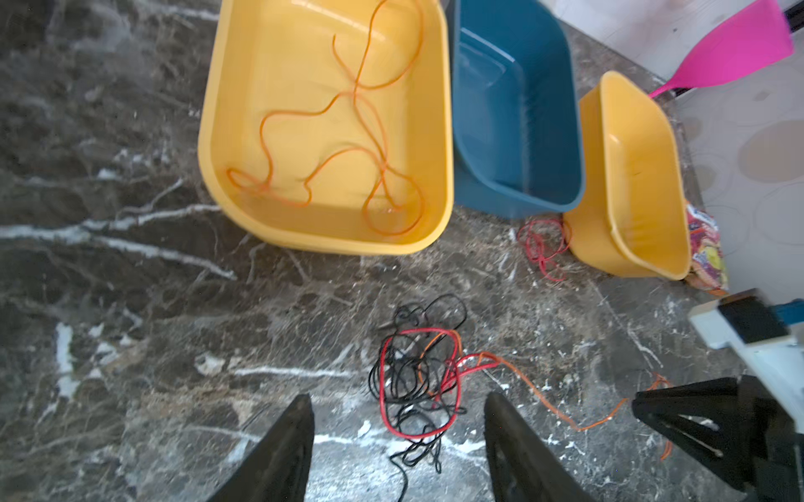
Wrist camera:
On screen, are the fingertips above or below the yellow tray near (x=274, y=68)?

below

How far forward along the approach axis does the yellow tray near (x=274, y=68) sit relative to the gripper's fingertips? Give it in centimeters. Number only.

22.1

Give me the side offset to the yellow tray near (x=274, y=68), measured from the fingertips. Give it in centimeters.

left: 10.2

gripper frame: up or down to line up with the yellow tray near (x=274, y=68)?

up

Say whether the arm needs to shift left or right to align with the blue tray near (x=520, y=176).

right

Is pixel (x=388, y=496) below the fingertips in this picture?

yes

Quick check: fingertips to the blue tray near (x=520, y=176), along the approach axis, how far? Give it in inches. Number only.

11.0

